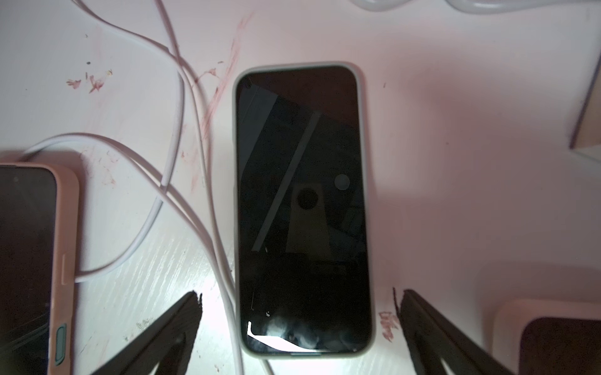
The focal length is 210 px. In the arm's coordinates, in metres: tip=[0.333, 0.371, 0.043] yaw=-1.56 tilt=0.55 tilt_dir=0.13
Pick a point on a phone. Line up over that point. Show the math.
Phone: at (303, 306)
Where the gripper would land: (300, 286)
Offset right in the picture ≈ 0.001 m
Offset up in the picture ≈ -0.010 m
Picture right, in the arm's axes = (cos(yaw), sin(yaw)) = (cos(-1.56), sin(-1.56)) = (0.011, -1.000)
Picture up, in the arm's axes = (-sin(yaw), cos(yaw)) = (1.000, 0.011)
Move = offset right × picture right + offset up × picture up = 0.001 × (0.011, -1.000) + (-0.010) × (1.000, 0.011) = (-0.010, -0.001) m
Target = tip + move = (0.333, 0.371) + (-0.010, -0.001) = (0.323, 0.370) m
Length of the move = √((-0.010)² + (-0.001)²) = 0.010 m
Lined up before the move (within 0.02 m)? 0.010 < 0.02, so yes
